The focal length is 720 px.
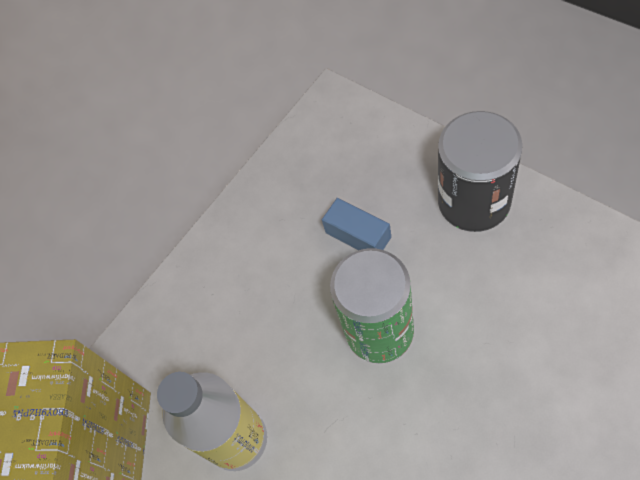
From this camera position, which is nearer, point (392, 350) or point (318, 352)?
point (392, 350)

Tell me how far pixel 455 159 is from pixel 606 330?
0.700 ft

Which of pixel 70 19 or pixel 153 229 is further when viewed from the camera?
pixel 70 19

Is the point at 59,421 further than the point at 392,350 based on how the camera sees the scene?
No

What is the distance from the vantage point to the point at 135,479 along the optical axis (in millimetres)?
647

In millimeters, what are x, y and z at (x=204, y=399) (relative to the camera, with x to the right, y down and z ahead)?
(-85, 118, 528)

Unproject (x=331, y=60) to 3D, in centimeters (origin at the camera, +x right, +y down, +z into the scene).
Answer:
(3.0, -47.6, 189.7)

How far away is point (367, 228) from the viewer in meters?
0.705

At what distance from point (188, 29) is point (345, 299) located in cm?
162.4

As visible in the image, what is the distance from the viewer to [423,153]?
2.536 ft

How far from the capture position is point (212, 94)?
6.246 feet

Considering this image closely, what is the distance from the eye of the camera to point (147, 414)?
2.245ft

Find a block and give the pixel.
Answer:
[356,226]

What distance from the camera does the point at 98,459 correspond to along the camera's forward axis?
22.69 inches

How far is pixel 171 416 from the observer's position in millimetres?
531

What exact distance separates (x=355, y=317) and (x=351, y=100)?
1.080ft

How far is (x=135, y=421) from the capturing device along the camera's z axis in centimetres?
65.5

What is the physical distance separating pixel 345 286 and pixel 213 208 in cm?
24.9
